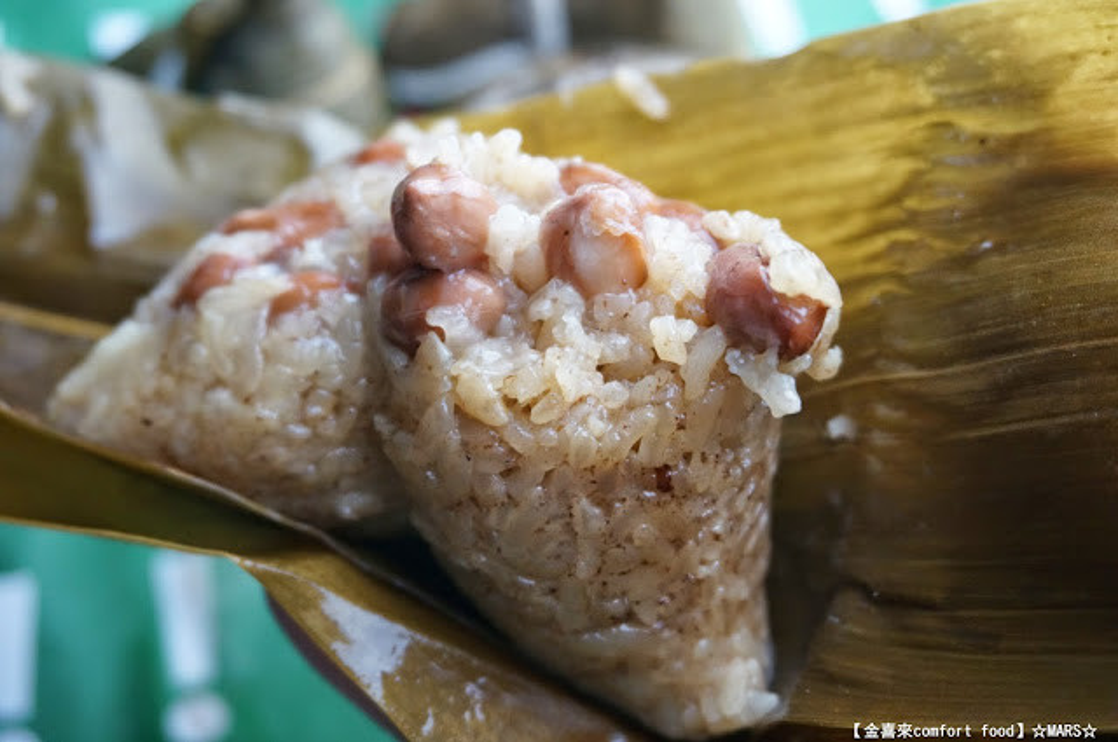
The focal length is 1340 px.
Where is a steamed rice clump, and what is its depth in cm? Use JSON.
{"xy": [607, 454], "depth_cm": 14.5}
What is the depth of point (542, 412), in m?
0.14
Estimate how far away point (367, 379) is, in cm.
15.8
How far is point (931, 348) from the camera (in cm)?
16.7
